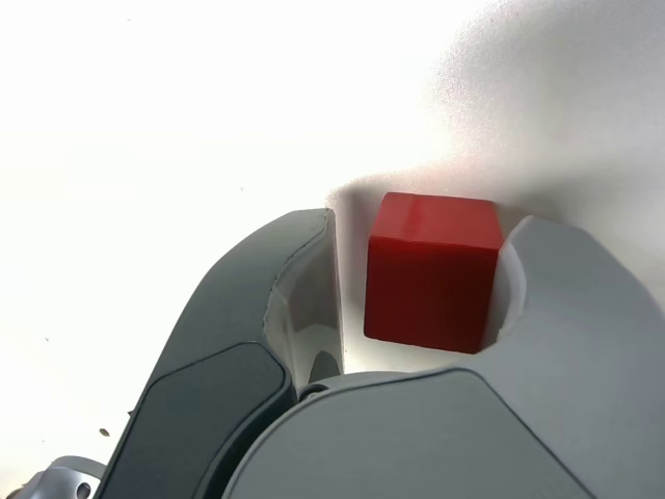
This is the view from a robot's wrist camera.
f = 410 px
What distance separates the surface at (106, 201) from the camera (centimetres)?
19.3
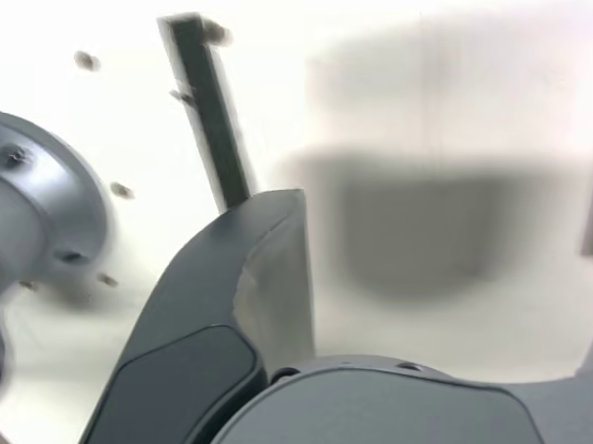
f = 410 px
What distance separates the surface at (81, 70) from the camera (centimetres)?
19.3
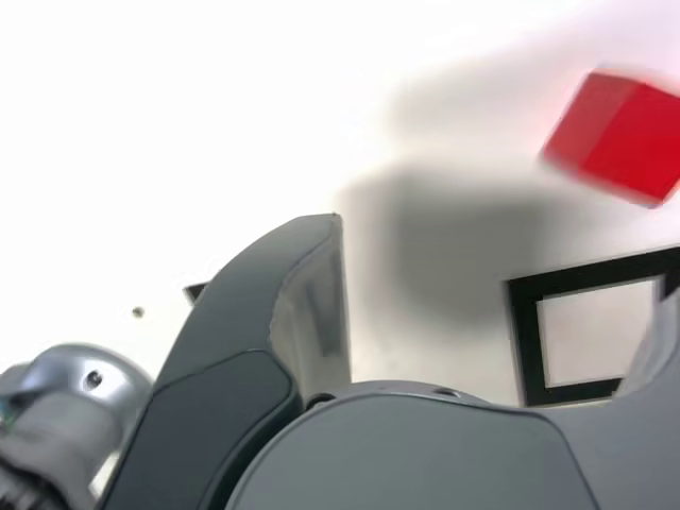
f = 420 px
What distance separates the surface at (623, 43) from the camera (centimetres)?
17.6
